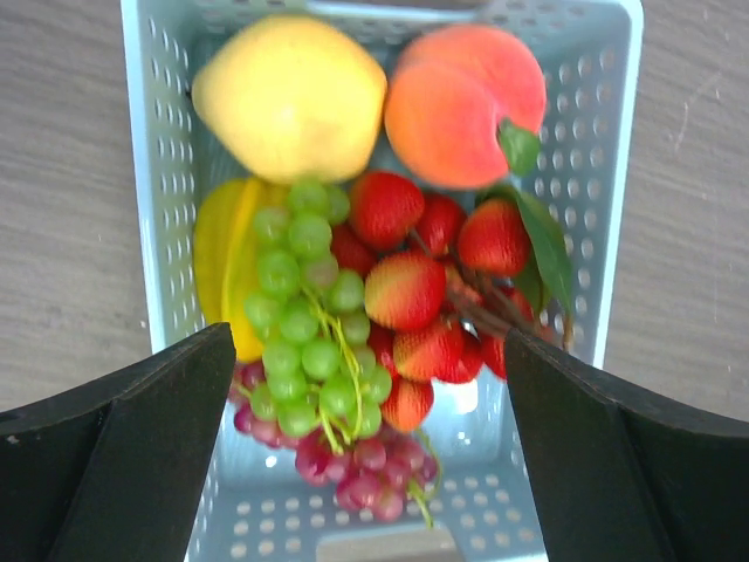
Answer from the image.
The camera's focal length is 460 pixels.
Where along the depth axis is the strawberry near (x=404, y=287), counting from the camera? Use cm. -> approx. 21.1 cm
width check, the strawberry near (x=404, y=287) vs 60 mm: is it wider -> no
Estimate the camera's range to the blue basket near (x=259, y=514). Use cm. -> approx. 28.1 cm
